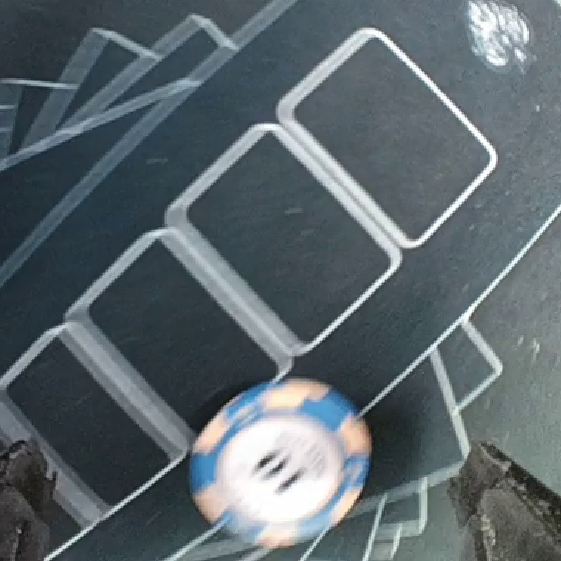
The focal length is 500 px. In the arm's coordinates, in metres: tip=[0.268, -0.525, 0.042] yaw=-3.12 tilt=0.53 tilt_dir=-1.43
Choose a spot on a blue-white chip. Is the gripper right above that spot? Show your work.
Blue-white chip: at (281, 461)
Going straight down, the gripper lands at: (254, 457)
Gap right in the image ≈ 0.006 m
Gap up in the image ≈ 0.000 m
Image right, in the arm's axes = (cos(yaw), sin(yaw)) = (cos(-3.12), sin(-3.12)) = (-1.000, -0.022)
Image up, in the arm's axes = (-sin(yaw), cos(yaw)) = (0.022, -1.000)
Move = gap right × image right + gap up × image up = 0.006 × (-1.000, -0.022) + 0.000 × (0.022, -1.000) = (-0.006, 0.000) m
Target = tip + move = (0.268, -0.525) + (-0.006, 0.000) = (0.262, -0.525) m
Length of the move = √((-0.006)² + 0.000²) = 0.006 m
Lined up (within 0.02 m)? 0.006 < 0.02, so yes
